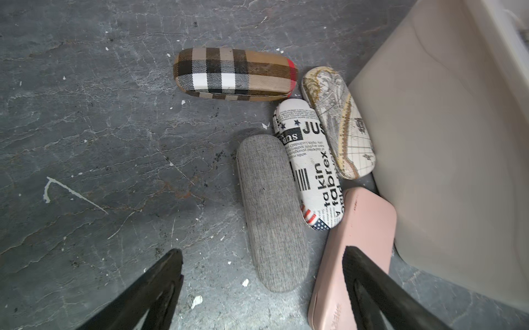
What is the projected distance from the fingertips to the grey case at (272,211) along the approach direction, in meters? about 0.090 metres
Please estimate the fingertips' distance from the pink case at (364,229). Measure in meters. about 0.177 metres
how much left or right till im lined up with the grey case at (272,211)
Measure in meters. right 0.010 metres
